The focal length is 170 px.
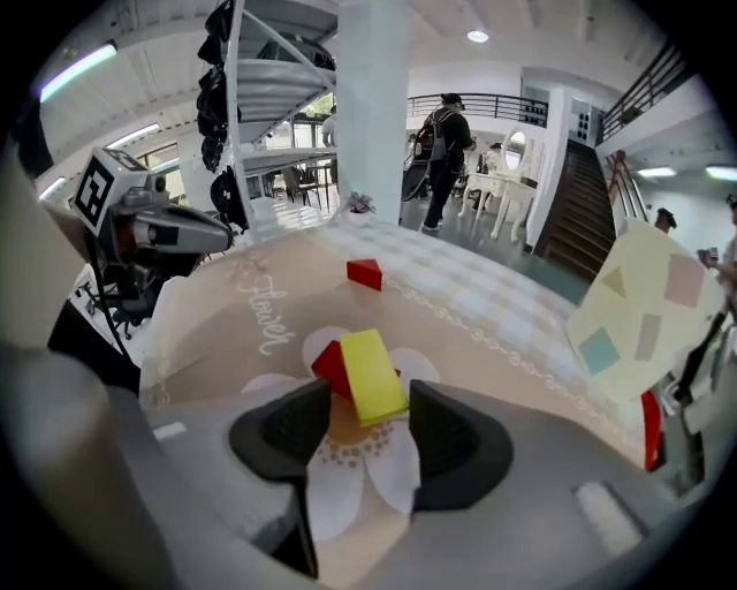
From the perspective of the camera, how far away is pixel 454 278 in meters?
0.272

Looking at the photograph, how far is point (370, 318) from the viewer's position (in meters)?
0.200

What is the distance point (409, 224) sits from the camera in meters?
2.298

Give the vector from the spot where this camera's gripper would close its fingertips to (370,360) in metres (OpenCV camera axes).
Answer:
(0.006, -0.008, 0.008)

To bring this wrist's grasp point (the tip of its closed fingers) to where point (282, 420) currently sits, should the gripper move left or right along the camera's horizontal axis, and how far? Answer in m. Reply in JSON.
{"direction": "left", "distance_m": 0.029}

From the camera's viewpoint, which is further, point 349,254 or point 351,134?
point 351,134

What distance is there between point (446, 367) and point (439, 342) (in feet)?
0.094

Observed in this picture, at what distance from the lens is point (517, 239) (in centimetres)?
203.2

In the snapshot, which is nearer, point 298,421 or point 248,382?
point 298,421

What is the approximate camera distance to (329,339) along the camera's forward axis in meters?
0.175

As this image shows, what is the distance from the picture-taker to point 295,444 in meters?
0.061

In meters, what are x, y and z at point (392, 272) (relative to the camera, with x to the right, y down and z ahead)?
(0.034, -0.036, 0.279)

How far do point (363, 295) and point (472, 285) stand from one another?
17.9cm

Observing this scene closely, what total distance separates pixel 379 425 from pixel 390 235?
1.281 ft

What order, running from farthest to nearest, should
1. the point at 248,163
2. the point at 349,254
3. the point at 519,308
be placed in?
the point at 248,163 → the point at 349,254 → the point at 519,308

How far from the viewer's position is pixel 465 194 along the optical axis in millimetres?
2378

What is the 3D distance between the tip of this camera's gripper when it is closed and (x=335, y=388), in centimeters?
2.7

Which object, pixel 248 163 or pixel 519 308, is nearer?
pixel 519 308

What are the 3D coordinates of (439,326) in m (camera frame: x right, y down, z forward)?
(0.079, 0.037, 0.191)

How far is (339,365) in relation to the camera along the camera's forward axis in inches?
4.88

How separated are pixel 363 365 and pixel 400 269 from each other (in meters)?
0.206

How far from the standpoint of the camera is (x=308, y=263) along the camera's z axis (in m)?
0.298

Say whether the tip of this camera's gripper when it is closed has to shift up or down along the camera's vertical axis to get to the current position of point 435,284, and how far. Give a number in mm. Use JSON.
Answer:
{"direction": "up", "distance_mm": 70}

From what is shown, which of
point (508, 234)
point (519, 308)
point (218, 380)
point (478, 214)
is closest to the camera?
point (218, 380)

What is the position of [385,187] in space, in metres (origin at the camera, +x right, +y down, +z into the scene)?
(0.065, -0.511, 0.745)

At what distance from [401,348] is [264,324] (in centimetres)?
16.0

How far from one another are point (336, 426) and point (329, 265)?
0.240 metres
